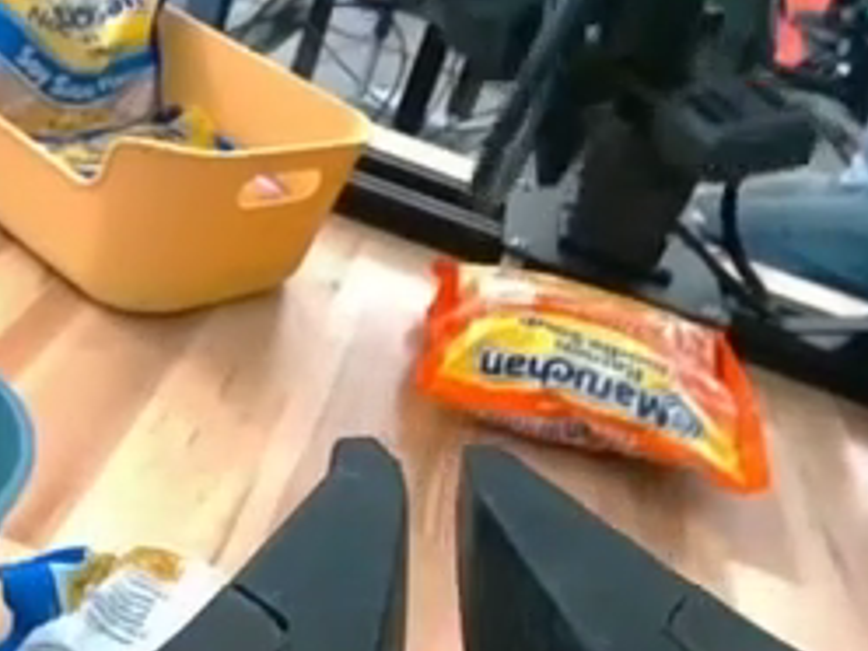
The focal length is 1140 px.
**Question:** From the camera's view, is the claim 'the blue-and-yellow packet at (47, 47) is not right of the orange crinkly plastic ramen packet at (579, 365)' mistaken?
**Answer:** no

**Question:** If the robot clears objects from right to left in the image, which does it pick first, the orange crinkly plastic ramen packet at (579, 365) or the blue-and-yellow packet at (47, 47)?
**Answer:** the orange crinkly plastic ramen packet

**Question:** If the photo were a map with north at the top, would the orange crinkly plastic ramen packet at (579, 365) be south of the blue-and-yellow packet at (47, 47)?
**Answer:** yes

